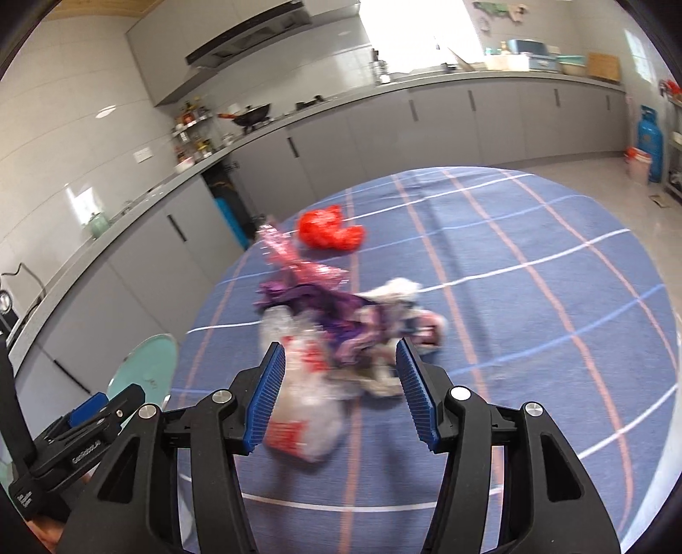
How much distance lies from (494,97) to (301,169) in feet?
4.788

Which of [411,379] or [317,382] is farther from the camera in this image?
[317,382]

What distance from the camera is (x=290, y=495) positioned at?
5.09 inches

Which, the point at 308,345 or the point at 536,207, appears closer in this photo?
the point at 308,345

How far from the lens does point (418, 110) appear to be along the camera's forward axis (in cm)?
135.8

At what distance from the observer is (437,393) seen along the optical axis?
7.7cm

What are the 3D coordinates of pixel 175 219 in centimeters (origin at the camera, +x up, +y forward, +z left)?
(27.6, 101.1, 73.6)

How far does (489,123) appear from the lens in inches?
53.08

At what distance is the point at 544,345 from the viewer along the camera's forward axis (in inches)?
5.82

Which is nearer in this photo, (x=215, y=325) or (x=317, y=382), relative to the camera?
(x=317, y=382)

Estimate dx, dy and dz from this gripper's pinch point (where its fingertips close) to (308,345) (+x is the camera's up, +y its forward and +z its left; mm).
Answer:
(-4, 29, 19)

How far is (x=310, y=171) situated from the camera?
167.0 centimetres

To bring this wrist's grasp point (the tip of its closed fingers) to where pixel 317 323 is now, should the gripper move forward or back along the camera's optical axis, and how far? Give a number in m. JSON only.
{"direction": "forward", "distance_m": 0.068}

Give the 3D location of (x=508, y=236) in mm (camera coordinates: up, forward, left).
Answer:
(49, 250, -193)

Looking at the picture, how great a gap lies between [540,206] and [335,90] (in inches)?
81.68

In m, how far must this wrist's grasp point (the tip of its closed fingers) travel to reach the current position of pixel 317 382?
0.031

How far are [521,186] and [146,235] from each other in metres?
1.154

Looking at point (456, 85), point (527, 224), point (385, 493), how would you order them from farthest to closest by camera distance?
point (456, 85), point (527, 224), point (385, 493)

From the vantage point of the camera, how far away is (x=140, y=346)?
370 millimetres

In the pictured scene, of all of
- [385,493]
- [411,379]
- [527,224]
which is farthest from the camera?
[527,224]

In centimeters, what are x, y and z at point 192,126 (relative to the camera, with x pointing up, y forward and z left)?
(133.4, 174.4, 126.4)

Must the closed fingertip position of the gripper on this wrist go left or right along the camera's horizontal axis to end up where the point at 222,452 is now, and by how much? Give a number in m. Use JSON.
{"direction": "left", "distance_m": 0.030}

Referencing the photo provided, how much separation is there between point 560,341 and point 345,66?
2.279m

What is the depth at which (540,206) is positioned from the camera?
0.854 ft

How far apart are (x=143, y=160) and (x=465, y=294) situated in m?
2.078

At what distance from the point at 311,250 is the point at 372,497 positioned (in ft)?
1.014

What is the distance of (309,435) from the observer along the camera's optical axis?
12.9cm
